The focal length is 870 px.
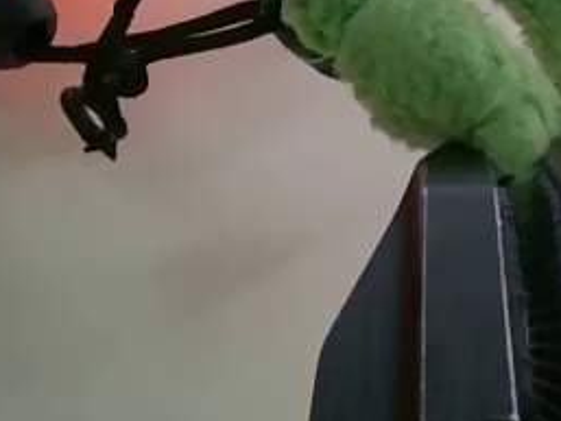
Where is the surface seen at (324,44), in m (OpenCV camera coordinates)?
(0.006, -0.021, 0.108)

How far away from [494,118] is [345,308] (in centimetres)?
3.5

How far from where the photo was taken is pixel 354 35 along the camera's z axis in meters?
0.100

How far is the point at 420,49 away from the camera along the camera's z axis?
95mm

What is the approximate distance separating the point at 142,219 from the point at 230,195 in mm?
17

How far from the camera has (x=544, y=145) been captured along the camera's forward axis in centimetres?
9.5

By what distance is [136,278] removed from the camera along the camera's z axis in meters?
0.154

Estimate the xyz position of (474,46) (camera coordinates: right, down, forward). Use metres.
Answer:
(0.022, -0.018, 0.095)

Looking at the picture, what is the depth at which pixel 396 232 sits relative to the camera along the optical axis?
7.6 cm

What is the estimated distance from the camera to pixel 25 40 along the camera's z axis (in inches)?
6.28

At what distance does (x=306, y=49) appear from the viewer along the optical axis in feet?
0.378

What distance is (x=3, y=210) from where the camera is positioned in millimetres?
157

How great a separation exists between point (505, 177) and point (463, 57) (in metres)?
0.015

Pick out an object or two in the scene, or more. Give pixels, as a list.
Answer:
- fuzzy green ring (483, 20)
